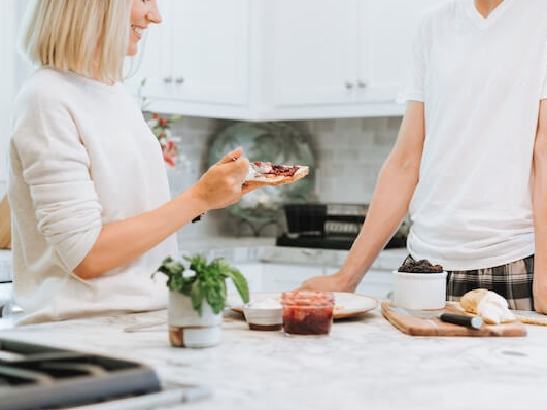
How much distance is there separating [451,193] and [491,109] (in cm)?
22

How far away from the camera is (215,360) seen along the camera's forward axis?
4.12 ft

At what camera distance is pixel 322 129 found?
4245 millimetres

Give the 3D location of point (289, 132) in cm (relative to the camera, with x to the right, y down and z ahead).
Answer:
(8, -35, 415)

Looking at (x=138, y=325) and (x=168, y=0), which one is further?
(x=168, y=0)

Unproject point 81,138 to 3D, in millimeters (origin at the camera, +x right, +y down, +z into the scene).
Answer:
(-370, -128, 1693)

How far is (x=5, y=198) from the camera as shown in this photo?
319 centimetres

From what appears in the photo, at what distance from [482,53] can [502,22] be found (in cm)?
9

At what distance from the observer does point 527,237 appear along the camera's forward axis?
2008 mm

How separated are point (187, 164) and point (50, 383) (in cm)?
267

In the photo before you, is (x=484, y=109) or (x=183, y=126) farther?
(x=183, y=126)

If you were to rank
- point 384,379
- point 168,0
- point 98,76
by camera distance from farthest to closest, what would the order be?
point 168,0
point 98,76
point 384,379

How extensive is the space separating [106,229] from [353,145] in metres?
2.61

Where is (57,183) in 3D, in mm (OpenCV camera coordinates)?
(-395, -39, 1599)

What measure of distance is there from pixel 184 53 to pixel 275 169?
169cm

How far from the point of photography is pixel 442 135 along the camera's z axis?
2.15 metres

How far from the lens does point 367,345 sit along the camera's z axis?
139 centimetres

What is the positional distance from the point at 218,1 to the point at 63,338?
103 inches

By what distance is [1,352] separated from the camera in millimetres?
1191

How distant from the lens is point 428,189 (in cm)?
220

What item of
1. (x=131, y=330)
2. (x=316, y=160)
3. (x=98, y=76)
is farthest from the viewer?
(x=316, y=160)

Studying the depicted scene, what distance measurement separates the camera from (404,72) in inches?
141

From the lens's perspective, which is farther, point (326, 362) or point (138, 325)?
point (138, 325)
